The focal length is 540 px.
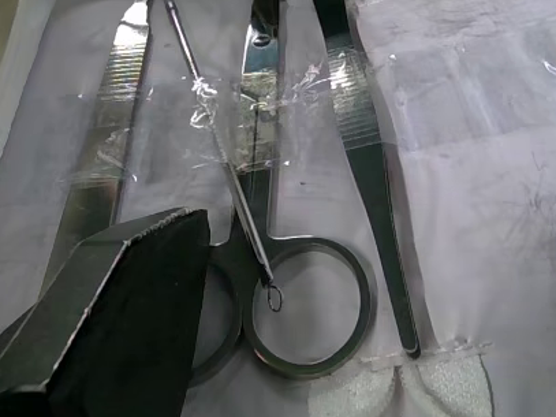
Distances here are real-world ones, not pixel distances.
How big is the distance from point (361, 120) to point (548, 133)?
0.133 feet

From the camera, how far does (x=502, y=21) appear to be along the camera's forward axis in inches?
5.21

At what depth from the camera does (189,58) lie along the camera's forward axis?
0.460ft

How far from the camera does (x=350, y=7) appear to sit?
5.83 inches

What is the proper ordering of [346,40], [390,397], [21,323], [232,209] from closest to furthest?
[21,323], [390,397], [232,209], [346,40]

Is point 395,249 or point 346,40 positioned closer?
point 395,249

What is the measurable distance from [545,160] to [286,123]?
5.7cm

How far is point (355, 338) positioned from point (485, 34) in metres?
0.09

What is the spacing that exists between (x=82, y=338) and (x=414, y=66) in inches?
3.94

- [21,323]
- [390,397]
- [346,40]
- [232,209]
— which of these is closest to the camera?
[21,323]

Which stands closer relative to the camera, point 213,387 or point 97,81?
point 213,387

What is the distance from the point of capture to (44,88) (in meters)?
0.14

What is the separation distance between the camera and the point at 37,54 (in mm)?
146

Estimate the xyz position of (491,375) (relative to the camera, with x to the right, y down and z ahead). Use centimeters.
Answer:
(3.5, 2.8, 8.7)

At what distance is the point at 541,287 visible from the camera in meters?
0.09

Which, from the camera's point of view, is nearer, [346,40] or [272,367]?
[272,367]

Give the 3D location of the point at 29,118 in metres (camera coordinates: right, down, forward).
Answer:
(-0.059, -0.022, 0.132)

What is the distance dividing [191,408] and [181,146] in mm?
57

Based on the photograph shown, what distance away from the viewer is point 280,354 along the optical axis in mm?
95

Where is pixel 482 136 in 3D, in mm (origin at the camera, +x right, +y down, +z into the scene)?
(44, -16, 113)

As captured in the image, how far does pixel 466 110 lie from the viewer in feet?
0.39

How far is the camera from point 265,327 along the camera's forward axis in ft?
0.32

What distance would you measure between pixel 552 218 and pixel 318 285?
4.7 centimetres
